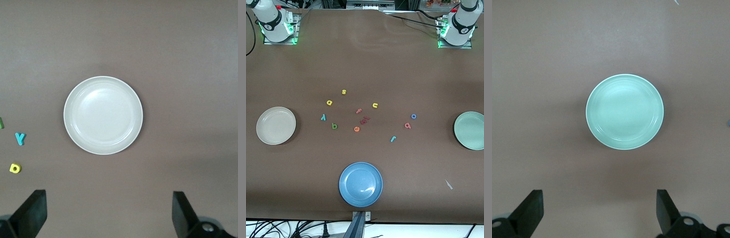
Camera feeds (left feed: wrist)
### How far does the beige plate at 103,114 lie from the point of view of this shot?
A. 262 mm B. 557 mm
B.

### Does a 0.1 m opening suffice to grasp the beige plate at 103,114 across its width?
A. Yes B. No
B.

